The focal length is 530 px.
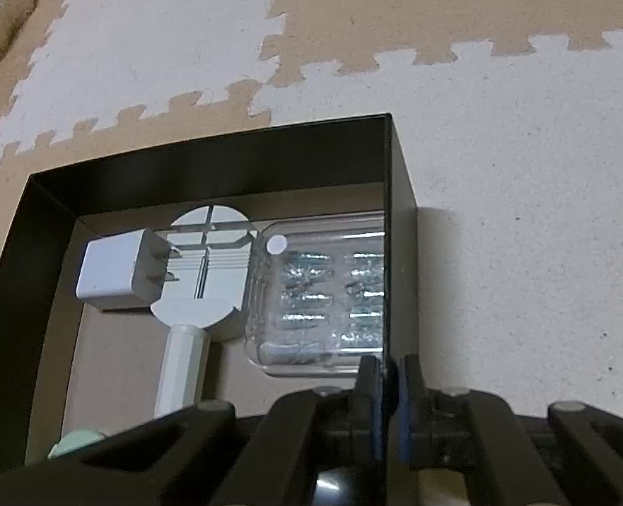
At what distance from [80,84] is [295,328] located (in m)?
0.319

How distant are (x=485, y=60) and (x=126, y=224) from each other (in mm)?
230

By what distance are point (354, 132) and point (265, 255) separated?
2.99 inches

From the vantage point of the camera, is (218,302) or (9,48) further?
(9,48)

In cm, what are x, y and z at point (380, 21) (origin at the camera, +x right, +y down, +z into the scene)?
(4.3, -15.5, 32.7)

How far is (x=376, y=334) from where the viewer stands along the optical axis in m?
0.223

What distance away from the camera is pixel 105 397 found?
26.1 cm

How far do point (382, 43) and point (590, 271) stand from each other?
7.64 inches

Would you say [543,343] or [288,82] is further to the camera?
[288,82]

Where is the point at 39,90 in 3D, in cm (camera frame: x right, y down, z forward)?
(-26.3, -14.8, 43.6)

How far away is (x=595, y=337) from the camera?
199 mm

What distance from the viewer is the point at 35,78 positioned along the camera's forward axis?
0.452m

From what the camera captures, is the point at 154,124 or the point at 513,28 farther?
the point at 154,124

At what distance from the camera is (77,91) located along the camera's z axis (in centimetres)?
40.9

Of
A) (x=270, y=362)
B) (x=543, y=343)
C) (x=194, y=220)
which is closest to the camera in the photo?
(x=543, y=343)

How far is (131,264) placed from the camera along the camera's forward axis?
256 mm

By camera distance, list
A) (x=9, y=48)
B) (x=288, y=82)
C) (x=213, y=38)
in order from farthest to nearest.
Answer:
(x=9, y=48), (x=213, y=38), (x=288, y=82)

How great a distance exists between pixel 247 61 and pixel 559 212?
0.233 m

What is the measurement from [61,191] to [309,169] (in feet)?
0.474

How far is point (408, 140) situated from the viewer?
27.6 cm

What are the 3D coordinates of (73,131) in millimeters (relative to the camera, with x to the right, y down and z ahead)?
(-193, -93, 383)

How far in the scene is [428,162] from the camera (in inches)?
10.45

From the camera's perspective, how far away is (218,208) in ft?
0.857
